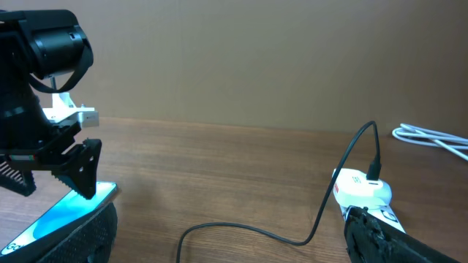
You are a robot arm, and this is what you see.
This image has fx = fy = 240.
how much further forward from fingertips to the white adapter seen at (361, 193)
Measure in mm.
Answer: 183
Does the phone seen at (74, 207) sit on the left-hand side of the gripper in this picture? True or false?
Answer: True
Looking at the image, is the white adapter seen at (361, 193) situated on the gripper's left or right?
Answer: right
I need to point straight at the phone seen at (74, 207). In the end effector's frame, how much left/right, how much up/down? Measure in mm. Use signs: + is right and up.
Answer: (-236, -178)
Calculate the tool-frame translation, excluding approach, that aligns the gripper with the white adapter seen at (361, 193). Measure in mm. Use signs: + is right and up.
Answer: (173, -137)
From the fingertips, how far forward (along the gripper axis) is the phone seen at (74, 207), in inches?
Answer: 7.8
